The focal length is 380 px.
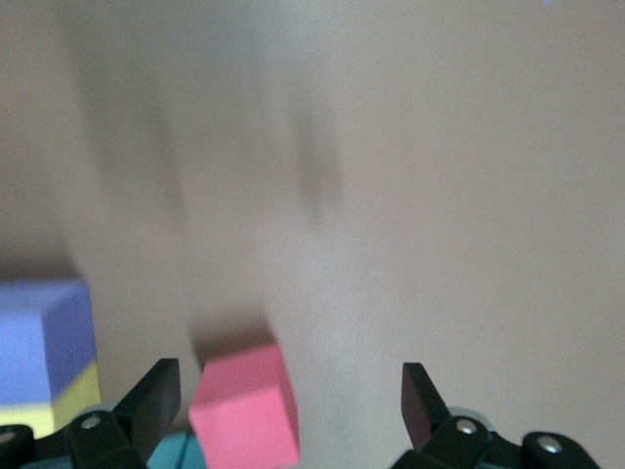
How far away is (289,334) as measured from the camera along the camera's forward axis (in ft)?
0.967

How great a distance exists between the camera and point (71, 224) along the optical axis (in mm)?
264

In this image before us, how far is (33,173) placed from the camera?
256 mm

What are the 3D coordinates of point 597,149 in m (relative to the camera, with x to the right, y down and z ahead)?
(0.217, -0.068, 0.288)

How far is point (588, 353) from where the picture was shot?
0.322m

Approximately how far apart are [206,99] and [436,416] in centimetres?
23.4

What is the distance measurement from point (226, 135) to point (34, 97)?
12.6 cm

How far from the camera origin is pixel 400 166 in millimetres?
278

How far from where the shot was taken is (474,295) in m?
0.303

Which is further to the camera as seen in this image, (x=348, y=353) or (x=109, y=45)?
(x=348, y=353)

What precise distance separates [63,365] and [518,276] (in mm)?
336

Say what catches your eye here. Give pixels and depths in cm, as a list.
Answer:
- purple block [40,337]: 22.2 cm

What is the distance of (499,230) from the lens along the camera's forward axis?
0.294 m

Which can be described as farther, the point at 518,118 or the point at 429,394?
the point at 518,118

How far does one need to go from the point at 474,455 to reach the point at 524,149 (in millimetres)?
255

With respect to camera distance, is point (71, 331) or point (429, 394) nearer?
point (429, 394)

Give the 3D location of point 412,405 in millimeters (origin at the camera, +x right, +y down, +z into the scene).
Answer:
(35, 59, 135)

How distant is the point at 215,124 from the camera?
26.0 centimetres
